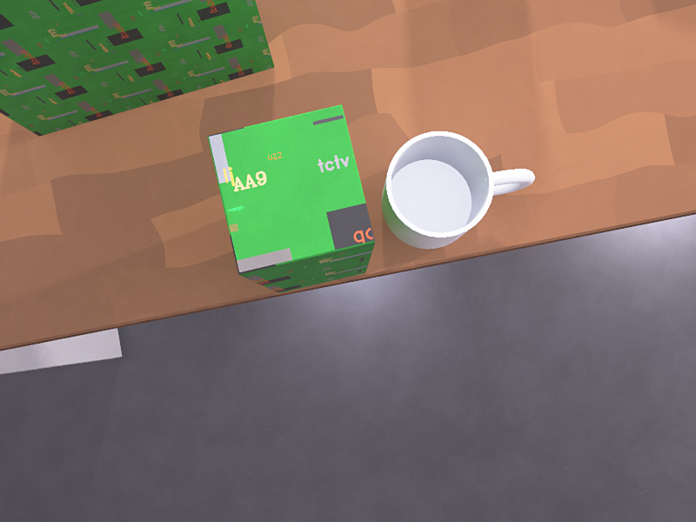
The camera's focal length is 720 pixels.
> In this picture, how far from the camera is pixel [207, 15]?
Approx. 462 millimetres.
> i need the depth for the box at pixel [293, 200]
Approx. 359 millimetres.
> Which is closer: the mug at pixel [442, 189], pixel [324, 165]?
Pixel [324, 165].
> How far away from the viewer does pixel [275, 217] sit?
Approx. 359 millimetres.
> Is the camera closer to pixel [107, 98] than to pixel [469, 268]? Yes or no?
Yes.
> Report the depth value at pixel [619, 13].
Approx. 586 millimetres.
